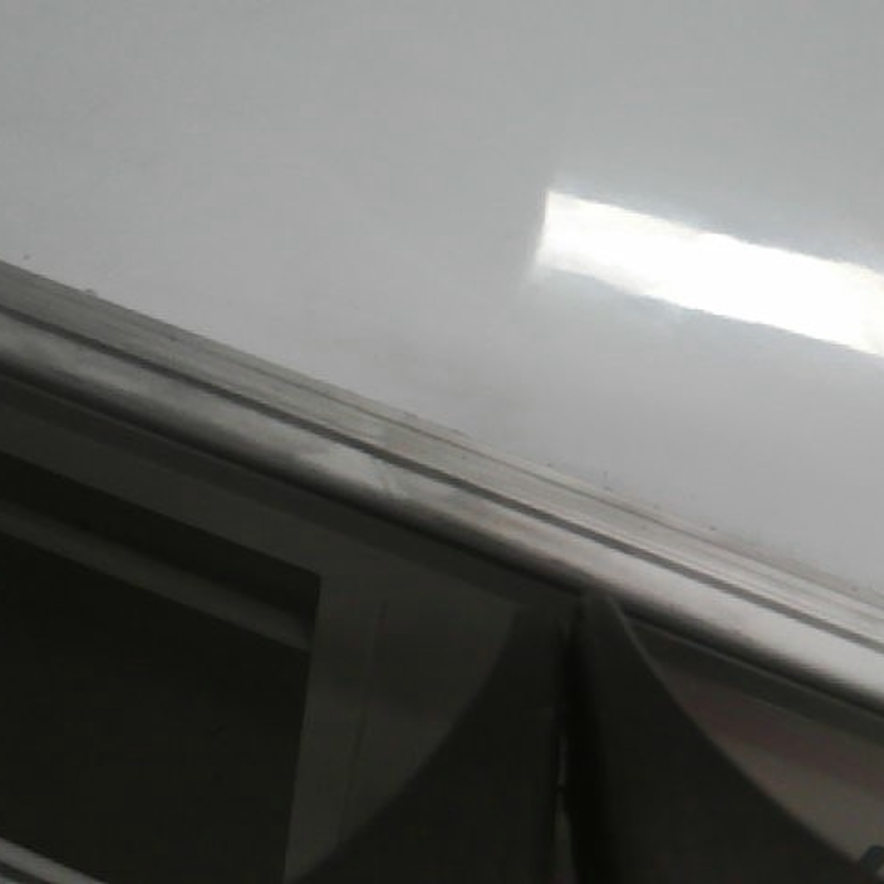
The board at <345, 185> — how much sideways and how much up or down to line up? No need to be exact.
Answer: Just 5 cm left and 5 cm up.
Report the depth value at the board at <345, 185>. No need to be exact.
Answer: Estimated at 21 cm.
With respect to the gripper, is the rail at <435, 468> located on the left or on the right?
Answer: Left, judging by the image.
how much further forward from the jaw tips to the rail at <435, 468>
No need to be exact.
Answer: Roughly 8 cm.
